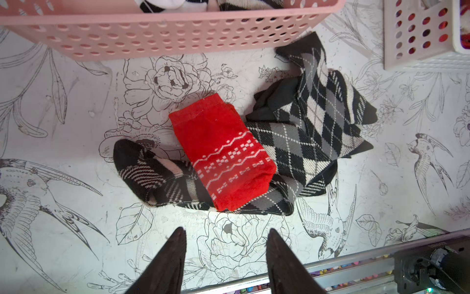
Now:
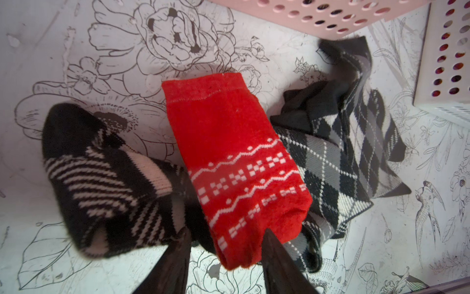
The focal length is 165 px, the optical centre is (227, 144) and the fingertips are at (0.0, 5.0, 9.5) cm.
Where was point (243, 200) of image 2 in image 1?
[225, 173]
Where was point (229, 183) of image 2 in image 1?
[216, 165]
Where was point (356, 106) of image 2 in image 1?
[311, 91]
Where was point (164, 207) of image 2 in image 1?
[182, 184]
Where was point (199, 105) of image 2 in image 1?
[191, 122]
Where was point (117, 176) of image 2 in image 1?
[154, 171]
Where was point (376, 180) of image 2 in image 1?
[339, 143]
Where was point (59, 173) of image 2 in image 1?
[128, 175]
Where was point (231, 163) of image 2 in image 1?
[217, 153]
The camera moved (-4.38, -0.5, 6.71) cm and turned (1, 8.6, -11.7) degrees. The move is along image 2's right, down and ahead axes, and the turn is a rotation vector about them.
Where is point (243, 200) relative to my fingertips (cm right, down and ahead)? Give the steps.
In image 1: (225, 173)
Lens distortion: small
Corrected for the turn = (225, 173) rotated by (-1, -8.6, 11.7) degrees = (194, 173)
Shift in x = 194 - 243 = -49 px
Pixels from centre = 194 - 227 = -33 px
Depth = (focal length * move right - pixels from centre * move ahead) / shift = (165 * (-4.38) - (-33) * 6.71) / (-49) = (-722.7 - (-221.43)) / (-49) = -501.27 / (-49) = 10.2 cm
Right of the camera: about 1.0 cm
Down from the camera: about 3.3 cm
Offset = (right, down, depth) - fingertips = (1.0, 3.3, 10.2) - (0.0, 5.0, 9.5) = (1.0, -1.7, 0.7) cm
If I closed now, would that point be between the fingertips? maybe
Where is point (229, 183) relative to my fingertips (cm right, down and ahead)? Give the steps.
In image 1: (216, 165)
Lens distortion: small
Corrected for the turn = (216, 165) rotated by (-1, -8.6, 11.7) degrees = (186, 163)
Shift in x = 186 - 229 = -43 px
Pixels from centre = 186 - 227 = -41 px
Depth = (focal length * move right - pixels from centre * move ahead) / shift = (165 * (-4.38) - (-41) * 6.71) / (-43) = (-722.7 - (-275.11)) / (-43) = -447.59 / (-43) = 10.4 cm
Right of the camera: about 0.2 cm
Down from the camera: about 2.3 cm
Offset = (right, down, depth) - fingertips = (0.2, 2.3, 10.4) - (0.0, 5.0, 9.5) = (0.2, -2.7, 0.9) cm
If I closed now, would that point be between the fingertips? no
